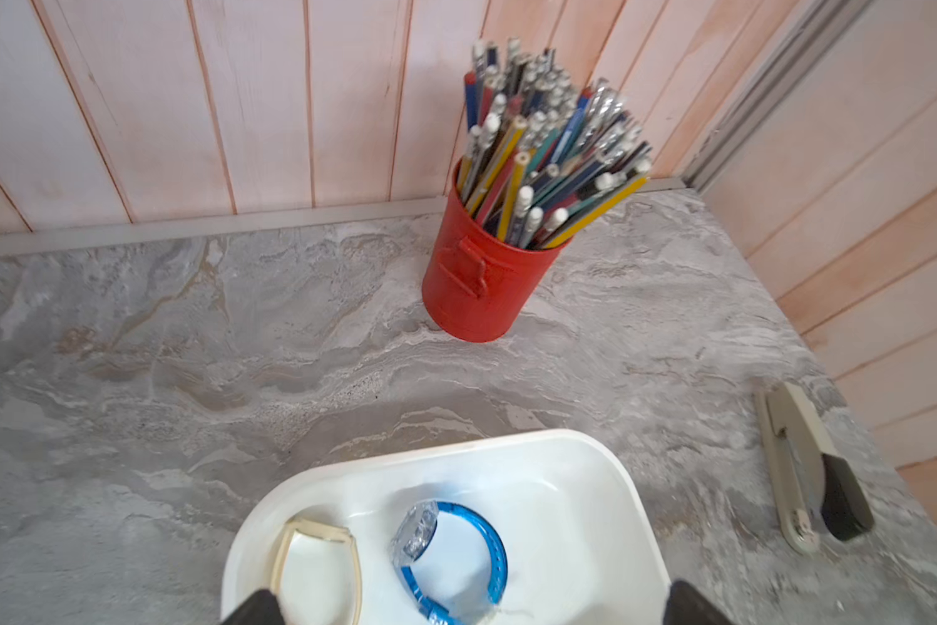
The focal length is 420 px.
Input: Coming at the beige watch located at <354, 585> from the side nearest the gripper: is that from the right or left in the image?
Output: right
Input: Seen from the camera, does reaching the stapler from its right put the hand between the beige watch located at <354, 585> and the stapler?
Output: no
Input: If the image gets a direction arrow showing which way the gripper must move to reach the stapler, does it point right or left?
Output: right
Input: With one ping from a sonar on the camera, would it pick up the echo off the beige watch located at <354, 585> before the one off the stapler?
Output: yes
